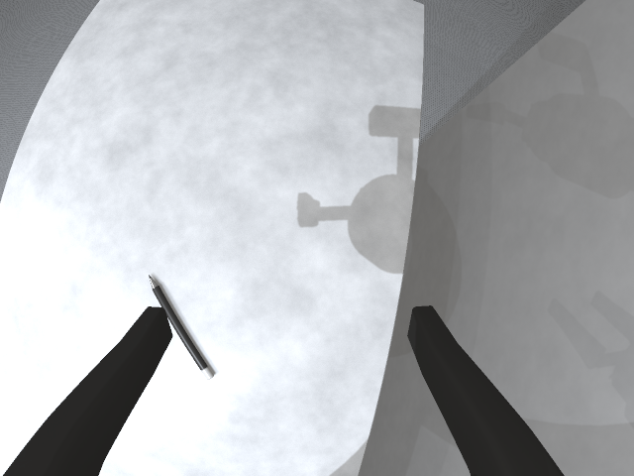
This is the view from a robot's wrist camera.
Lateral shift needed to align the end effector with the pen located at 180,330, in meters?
From here, 0.139 meters to the left.
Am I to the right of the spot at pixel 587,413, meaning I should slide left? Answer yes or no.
no
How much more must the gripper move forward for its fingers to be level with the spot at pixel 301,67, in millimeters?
379 millimeters forward.
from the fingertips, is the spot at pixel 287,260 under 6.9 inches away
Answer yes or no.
no
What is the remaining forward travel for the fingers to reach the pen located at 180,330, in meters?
Something like 0.172 meters.
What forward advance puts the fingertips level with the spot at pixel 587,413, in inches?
Approx. 2.1 inches.
